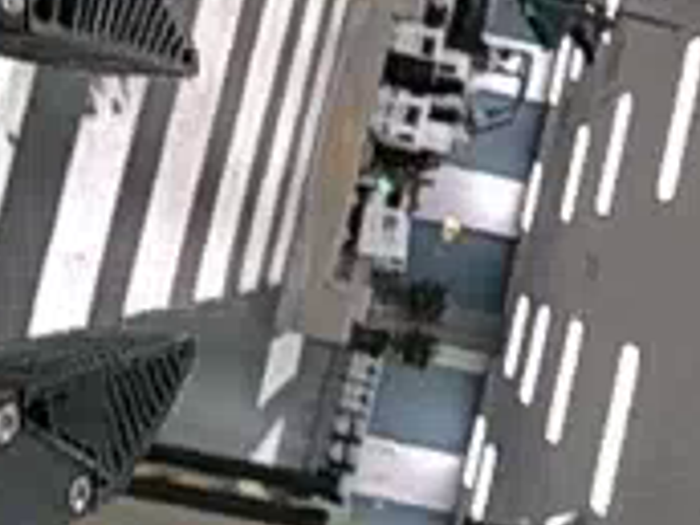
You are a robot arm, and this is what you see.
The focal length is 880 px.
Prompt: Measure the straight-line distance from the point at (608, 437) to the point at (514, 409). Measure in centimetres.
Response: Roughly 393.8cm in a straight line.

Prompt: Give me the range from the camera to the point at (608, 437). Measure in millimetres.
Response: About 6351mm from the camera.

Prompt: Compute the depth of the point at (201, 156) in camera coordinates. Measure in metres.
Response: Approximately 3.532m.

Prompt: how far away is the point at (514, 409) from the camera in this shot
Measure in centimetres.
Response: 1026.6cm from the camera.

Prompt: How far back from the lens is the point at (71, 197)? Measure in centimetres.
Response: Looks like 247.1cm.

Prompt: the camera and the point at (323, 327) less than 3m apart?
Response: no

